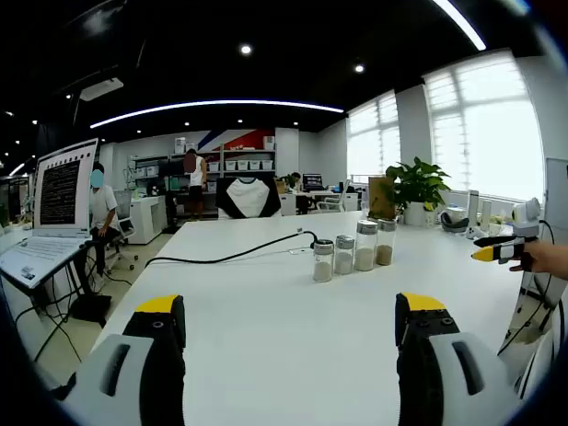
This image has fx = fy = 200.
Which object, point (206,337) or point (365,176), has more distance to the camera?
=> Point (365,176).
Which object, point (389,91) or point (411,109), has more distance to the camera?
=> Point (389,91).
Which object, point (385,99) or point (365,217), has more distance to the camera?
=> Point (385,99).
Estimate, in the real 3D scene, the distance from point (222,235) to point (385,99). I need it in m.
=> About 3.59m.
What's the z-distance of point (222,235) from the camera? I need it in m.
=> About 0.79m.
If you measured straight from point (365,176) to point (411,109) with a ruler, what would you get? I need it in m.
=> About 1.70m.
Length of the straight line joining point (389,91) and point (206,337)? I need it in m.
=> About 3.82m.
